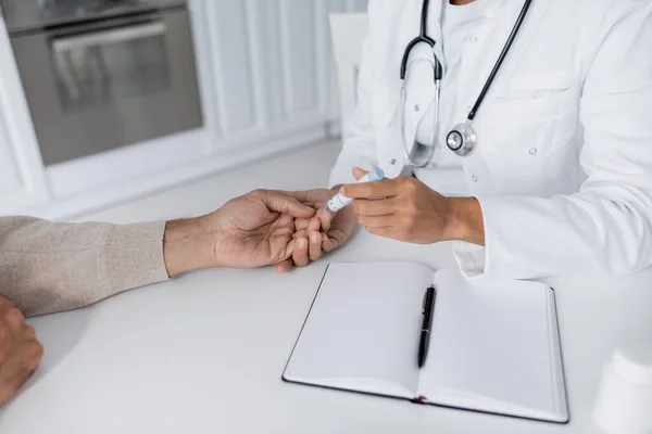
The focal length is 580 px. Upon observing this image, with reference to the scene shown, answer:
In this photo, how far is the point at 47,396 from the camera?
0.73 metres

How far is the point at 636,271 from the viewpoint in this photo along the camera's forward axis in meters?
0.91

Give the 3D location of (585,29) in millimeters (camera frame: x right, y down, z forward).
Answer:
(430, -311, 966)

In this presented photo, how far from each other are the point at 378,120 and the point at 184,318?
0.65m

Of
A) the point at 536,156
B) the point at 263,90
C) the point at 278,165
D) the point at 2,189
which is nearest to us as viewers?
the point at 536,156

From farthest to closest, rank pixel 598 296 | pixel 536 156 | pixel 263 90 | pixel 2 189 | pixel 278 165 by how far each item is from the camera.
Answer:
1. pixel 263 90
2. pixel 2 189
3. pixel 278 165
4. pixel 536 156
5. pixel 598 296

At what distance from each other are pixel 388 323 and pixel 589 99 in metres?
0.51

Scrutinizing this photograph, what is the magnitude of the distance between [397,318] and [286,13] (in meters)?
1.66

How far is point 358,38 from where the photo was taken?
5.28 feet

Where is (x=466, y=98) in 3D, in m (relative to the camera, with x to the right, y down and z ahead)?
(0.28, -0.23, 1.14)

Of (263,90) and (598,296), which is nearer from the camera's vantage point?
(598,296)

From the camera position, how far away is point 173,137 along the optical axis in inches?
85.2

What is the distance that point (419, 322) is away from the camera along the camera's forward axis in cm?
80

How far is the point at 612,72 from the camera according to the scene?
36.3 inches

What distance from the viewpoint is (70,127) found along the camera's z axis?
6.38 ft

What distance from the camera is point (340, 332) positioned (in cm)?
79

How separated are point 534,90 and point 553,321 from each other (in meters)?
0.45

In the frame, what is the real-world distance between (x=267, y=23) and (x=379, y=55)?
1007 mm

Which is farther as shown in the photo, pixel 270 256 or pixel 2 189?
pixel 2 189

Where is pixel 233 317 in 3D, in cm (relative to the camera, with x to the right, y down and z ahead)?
(-14, 15, 85)

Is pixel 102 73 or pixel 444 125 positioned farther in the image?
pixel 102 73

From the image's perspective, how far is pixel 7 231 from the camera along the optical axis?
0.93m

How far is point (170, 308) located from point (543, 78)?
2.44 ft
